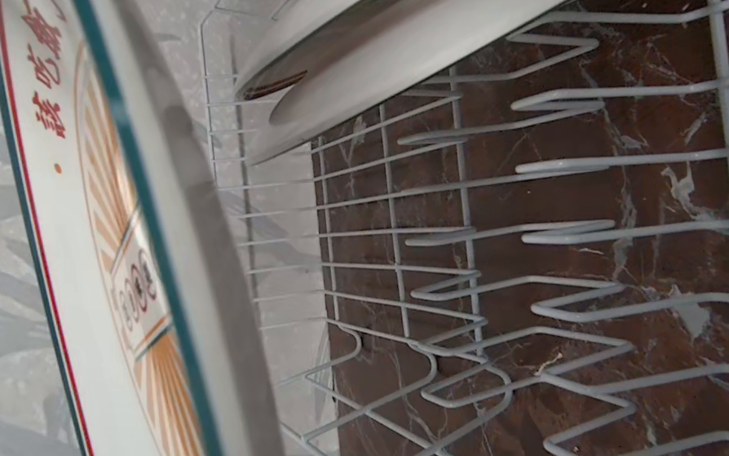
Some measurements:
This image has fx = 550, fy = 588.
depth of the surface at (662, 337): 28 centimetres
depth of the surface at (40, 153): 18 centimetres
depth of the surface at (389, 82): 17 centimetres
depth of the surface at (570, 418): 33 centimetres
